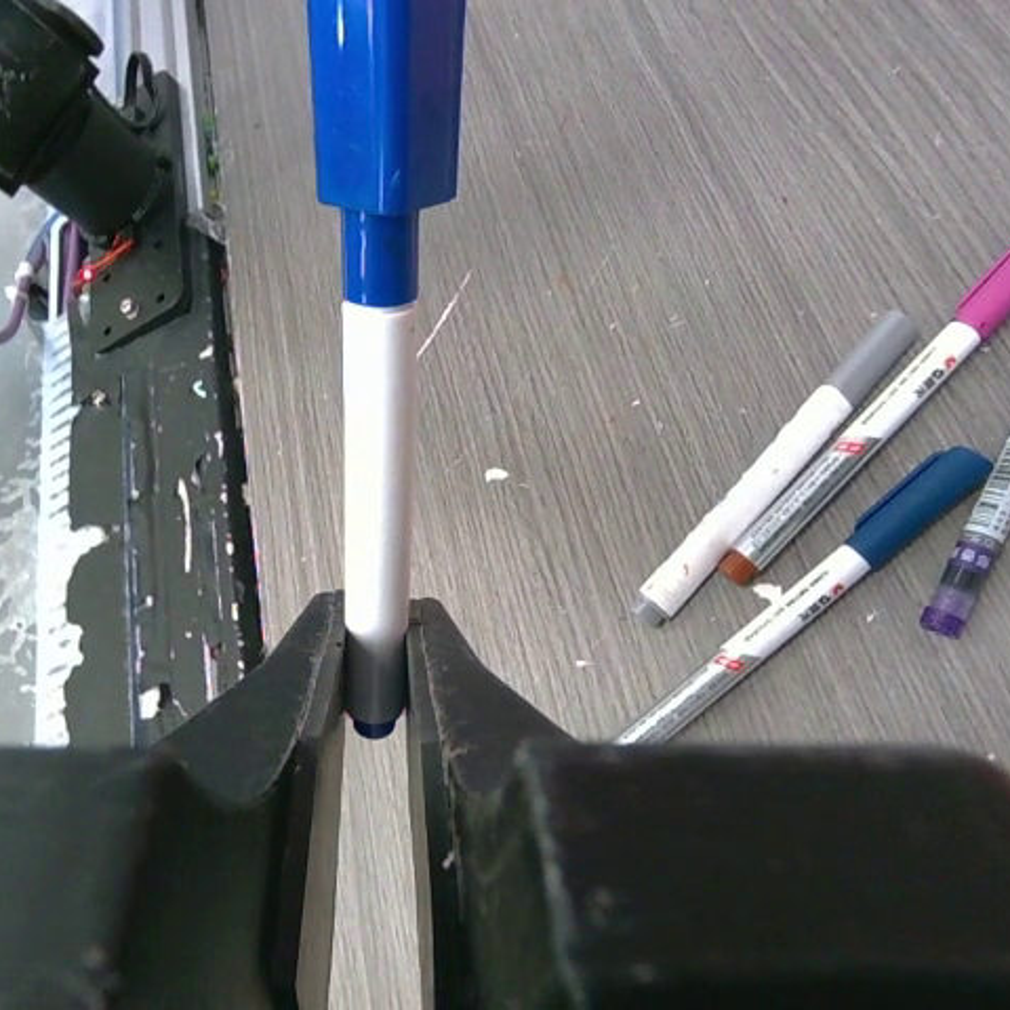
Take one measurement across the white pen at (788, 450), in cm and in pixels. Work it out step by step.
True size ≈ 12.3 cm
Edges: (642, 618), (906, 317)
Size in pixels = √((906 − 642)² + (618 − 317)²) = 400 px
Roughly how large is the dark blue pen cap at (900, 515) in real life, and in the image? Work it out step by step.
True size ≈ 4.1 cm
Edges: (857, 550), (978, 452)
Size in pixels = √((978 − 857)² + (550 − 452)²) = 156 px
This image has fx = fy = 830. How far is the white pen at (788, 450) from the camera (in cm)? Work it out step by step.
Depth = focal length × true size / size in pixels = 830 × 12.3 / 400 = 25.5 cm
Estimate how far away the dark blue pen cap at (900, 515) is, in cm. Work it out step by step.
Depth = focal length × true size / size in pixels = 830 × 4.1 / 156 = 21.8 cm
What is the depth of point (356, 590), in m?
0.12
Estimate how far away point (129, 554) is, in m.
0.40
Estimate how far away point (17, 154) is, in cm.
40.1
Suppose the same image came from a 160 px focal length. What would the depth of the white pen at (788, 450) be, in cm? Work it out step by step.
Depth = focal length × true size / size in pixels = 160 × 12.3 / 400 = 4.9 cm
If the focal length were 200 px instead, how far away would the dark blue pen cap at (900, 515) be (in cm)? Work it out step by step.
Depth = focal length × true size / size in pixels = 200 × 4.1 / 156 = 5.3 cm
